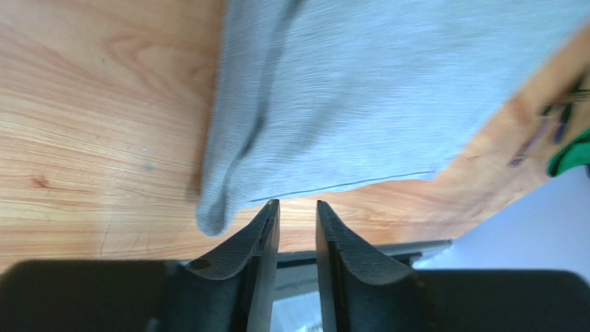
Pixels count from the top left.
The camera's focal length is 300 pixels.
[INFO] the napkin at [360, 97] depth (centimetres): 18.5
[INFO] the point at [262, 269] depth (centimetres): 8.9
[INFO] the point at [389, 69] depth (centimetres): 17.6
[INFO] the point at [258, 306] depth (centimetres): 8.3
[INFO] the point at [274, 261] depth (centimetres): 13.3
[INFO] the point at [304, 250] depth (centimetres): 36.6
